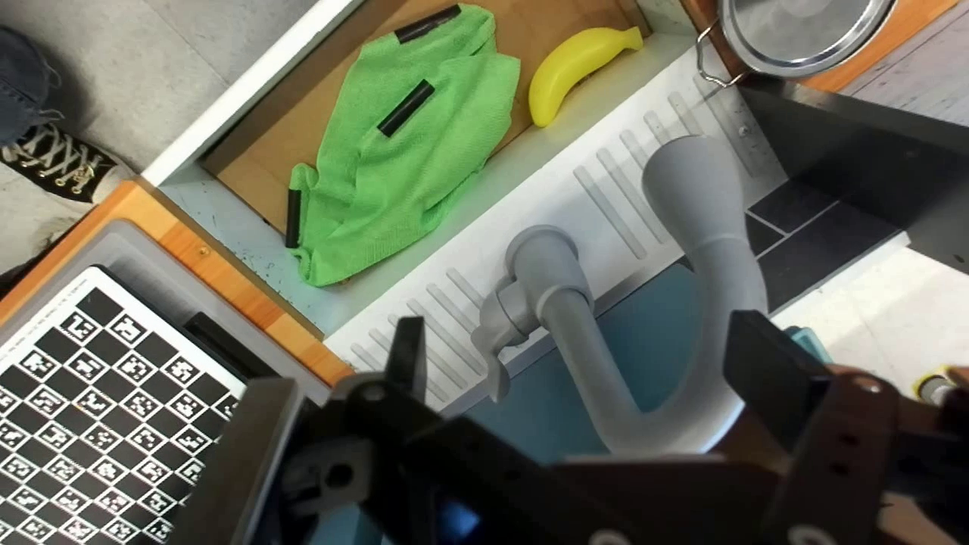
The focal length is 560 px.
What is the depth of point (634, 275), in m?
0.40
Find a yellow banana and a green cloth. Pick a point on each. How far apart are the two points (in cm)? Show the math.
Yellow banana: at (584, 54), depth ≈ 41.2 cm
Green cloth: at (381, 188), depth ≈ 42.5 cm
Offset across the image ≈ 18.1 cm
Depth offset = 42.5 - 41.2 = 1.3 cm
Distance = √(offset across the image² + depth offset²) = √(18.1² + 1.3²) = 18.1 cm
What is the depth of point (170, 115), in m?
0.87
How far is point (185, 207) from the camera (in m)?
0.37
